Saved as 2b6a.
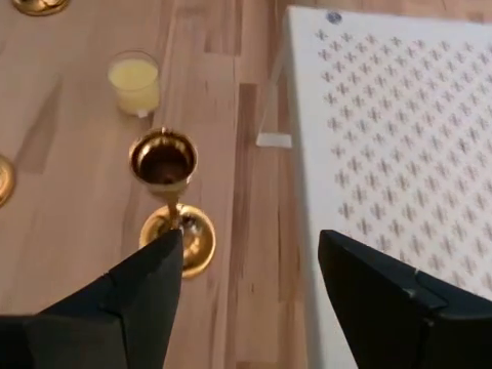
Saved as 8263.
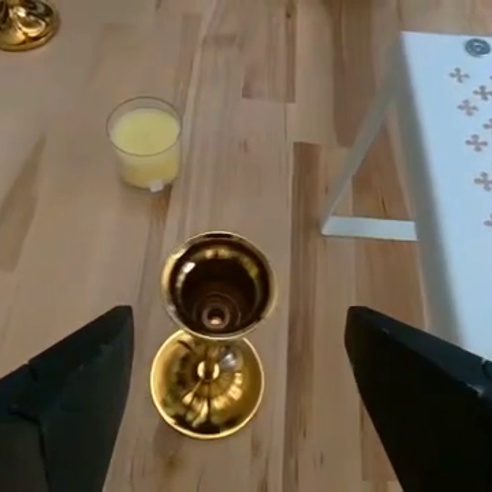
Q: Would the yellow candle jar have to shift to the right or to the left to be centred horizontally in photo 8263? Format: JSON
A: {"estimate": "right"}
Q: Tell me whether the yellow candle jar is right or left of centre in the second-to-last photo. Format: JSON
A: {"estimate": "left"}
